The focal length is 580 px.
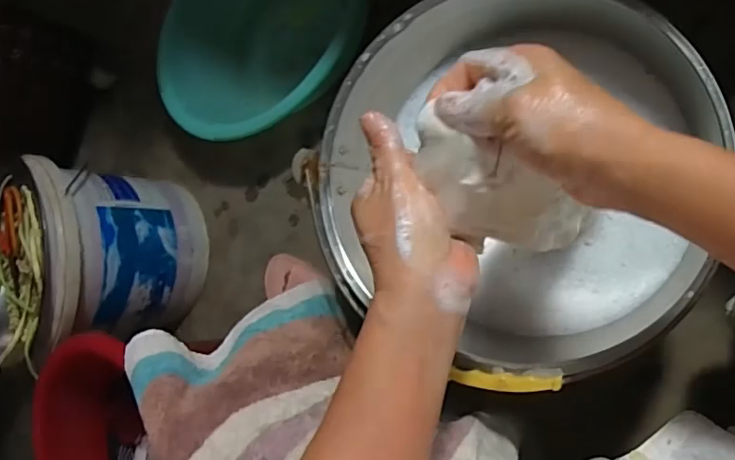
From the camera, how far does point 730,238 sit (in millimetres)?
224

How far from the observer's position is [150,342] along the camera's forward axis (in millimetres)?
438

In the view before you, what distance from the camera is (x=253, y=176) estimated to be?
3.015ft

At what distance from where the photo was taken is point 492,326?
51.9cm

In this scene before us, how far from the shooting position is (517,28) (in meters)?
0.521

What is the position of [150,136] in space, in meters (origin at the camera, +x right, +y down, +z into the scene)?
(-0.426, -0.193, 1.075)

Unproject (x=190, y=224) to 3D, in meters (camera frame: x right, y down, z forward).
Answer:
(-0.292, -0.018, 0.932)

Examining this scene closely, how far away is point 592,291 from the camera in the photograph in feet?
1.572

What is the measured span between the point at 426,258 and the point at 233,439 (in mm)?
174

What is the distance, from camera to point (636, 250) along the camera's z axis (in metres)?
0.462

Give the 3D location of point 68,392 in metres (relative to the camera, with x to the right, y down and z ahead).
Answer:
(-0.409, 0.185, 0.681)

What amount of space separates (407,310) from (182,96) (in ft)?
2.305

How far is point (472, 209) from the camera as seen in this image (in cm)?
33.2

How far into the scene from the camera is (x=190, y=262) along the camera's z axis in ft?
3.011
